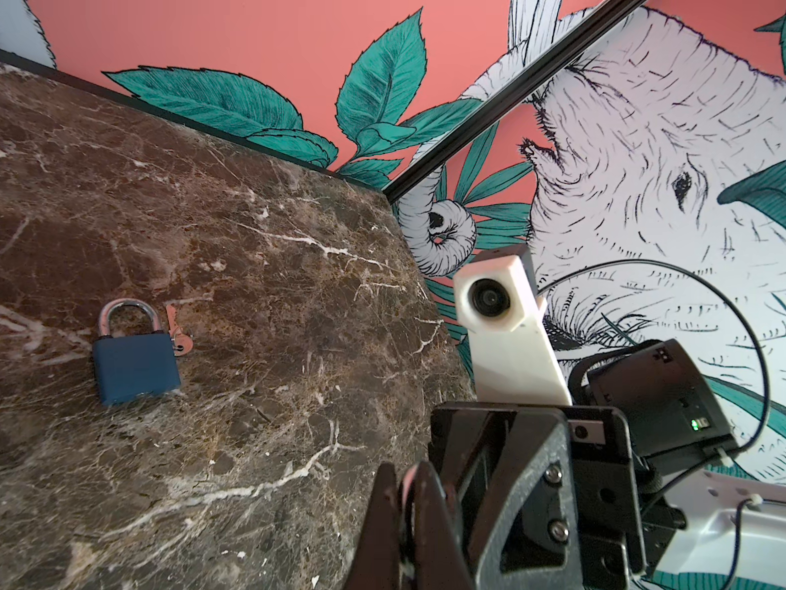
Give an estimate of the overall length of the small dark padlock. Answer: around 71 millimeters
How far into the scene is the small dark padlock, counting from the camera? Answer: That's 233 millimeters.
